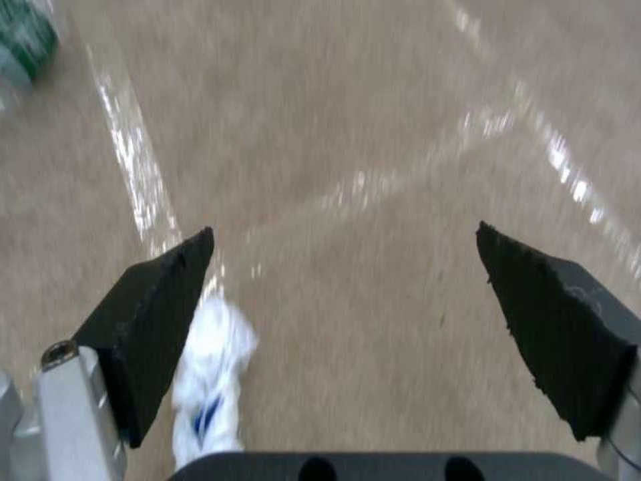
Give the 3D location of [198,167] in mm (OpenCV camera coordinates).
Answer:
(-161, -73, 426)

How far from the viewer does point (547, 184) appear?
1.797 ft

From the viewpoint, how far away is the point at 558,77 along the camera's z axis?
0.654 metres

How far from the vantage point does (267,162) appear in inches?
17.73

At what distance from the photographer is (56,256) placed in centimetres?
35.5

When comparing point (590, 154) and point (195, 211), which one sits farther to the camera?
point (590, 154)

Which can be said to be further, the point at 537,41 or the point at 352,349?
the point at 537,41

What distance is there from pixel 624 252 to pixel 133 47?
805mm

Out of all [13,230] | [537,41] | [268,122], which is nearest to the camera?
[13,230]

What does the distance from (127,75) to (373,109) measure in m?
0.363

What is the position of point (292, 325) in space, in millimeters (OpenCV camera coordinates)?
(-34, 73, 382)

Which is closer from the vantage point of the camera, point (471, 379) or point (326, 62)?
point (471, 379)

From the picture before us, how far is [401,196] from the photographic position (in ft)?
1.567

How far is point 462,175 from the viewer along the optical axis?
0.516m

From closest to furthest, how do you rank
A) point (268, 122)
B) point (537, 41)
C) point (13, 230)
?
point (13, 230)
point (268, 122)
point (537, 41)

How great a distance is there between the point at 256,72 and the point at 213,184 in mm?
166

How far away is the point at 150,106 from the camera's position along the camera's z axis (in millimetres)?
442

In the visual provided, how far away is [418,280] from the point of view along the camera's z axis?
43.6 centimetres

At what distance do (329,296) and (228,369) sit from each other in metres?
0.138

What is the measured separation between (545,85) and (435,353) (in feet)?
1.659

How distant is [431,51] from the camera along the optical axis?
603mm

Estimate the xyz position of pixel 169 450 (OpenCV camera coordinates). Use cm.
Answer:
(-14.8, 15.3, 31.5)

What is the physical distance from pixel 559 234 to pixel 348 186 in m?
0.349
